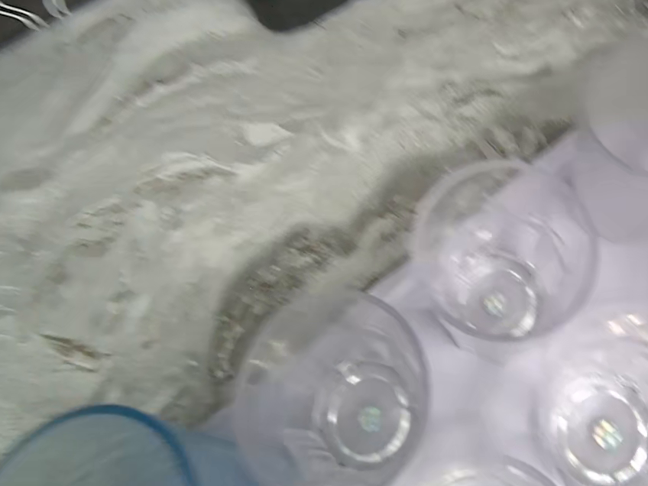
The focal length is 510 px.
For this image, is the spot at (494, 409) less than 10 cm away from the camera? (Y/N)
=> N
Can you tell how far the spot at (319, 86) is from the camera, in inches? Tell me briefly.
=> The range from the camera to the spot at (319, 86) is 16.0 in.
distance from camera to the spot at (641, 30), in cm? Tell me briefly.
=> The camera is separated from the spot at (641, 30) by 34.5 cm.
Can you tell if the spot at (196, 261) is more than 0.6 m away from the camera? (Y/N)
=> N
